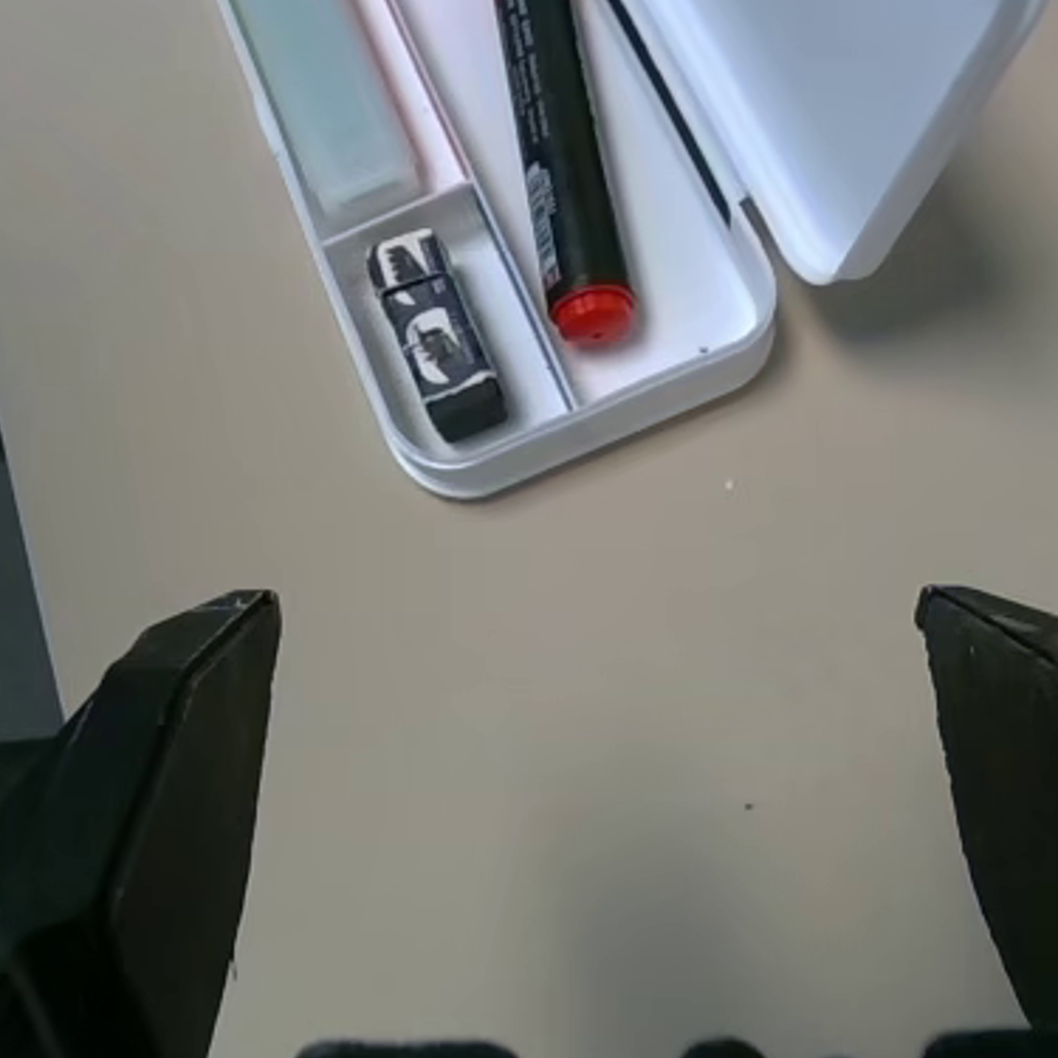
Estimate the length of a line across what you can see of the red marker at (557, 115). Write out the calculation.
Actual size ~ 1.7 cm
Opposite edges: (517, 124), (592, 108)
Apparent size = sqrt((592 - 517)**2 + (124 - 108)**2) = 77 px
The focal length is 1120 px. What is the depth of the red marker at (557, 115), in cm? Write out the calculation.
Distance from the camera = focal length * actual size / apparent size = 1120 * 1.7 / 77 = 24.7 cm
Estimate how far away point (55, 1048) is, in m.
0.076
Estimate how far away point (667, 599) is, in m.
0.223
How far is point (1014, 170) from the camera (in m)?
0.240
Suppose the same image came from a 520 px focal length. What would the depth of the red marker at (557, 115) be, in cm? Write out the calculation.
Distance from the camera = focal length * actual size / apparent size = 520 * 1.7 / 77 = 11.5 cm
